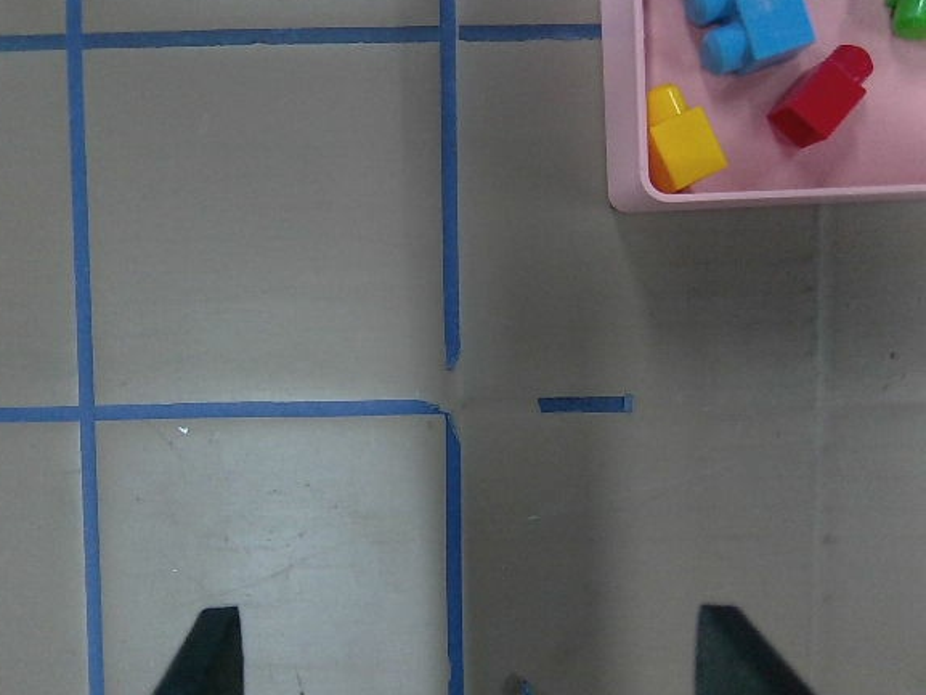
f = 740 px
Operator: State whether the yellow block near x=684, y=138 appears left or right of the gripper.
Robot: right
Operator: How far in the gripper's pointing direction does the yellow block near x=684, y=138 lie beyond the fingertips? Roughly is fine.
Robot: approx. 0.27m
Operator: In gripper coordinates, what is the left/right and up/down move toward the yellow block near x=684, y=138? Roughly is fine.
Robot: right: 0.13m, up: 0.15m
